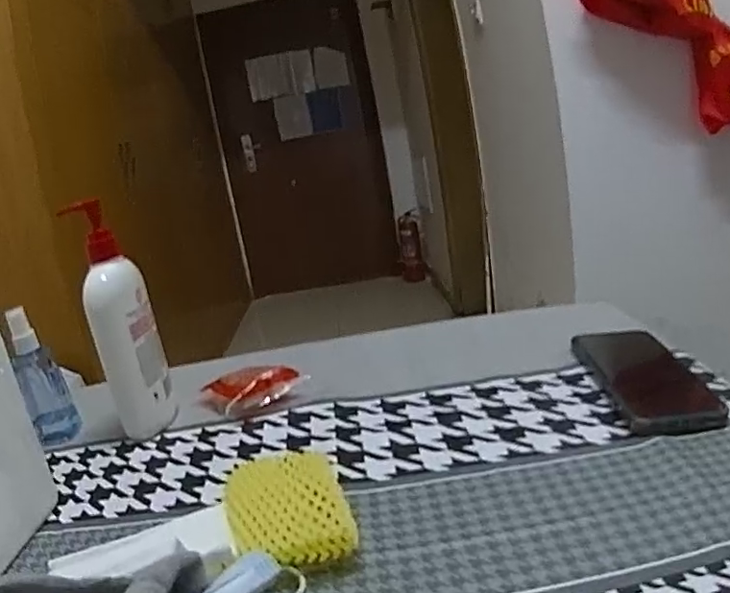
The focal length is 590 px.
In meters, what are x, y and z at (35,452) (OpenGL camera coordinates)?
(-0.226, -0.097, -0.347)

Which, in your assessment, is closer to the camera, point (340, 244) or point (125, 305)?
point (125, 305)

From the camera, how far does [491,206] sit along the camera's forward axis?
6.771 ft

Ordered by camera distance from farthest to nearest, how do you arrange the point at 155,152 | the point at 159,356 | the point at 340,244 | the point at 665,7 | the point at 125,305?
the point at 340,244 > the point at 155,152 > the point at 665,7 > the point at 159,356 > the point at 125,305

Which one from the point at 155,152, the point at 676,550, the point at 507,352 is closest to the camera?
the point at 676,550

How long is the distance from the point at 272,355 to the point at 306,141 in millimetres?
3432

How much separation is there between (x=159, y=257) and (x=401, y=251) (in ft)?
6.413

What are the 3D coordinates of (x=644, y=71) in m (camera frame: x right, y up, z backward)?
(0.671, 0.581, -1.248)

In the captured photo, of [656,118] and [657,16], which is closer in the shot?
[657,16]

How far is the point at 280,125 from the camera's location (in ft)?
12.432

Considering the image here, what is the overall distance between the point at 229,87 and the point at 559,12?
9.562 feet

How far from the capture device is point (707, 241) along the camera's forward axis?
4.443 feet

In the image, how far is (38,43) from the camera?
139.4 cm

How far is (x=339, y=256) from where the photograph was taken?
158.41 inches

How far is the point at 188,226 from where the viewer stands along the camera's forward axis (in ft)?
8.995

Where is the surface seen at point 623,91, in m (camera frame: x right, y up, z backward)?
(0.613, 0.520, -1.262)

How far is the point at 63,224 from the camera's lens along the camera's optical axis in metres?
1.456

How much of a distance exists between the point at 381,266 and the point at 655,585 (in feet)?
12.619

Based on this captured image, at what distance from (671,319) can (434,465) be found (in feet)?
4.278

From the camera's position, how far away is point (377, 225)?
398.6 cm

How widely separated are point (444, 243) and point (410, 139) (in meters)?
0.960

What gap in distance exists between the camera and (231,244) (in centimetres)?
368.7

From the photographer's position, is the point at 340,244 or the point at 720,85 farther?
the point at 340,244
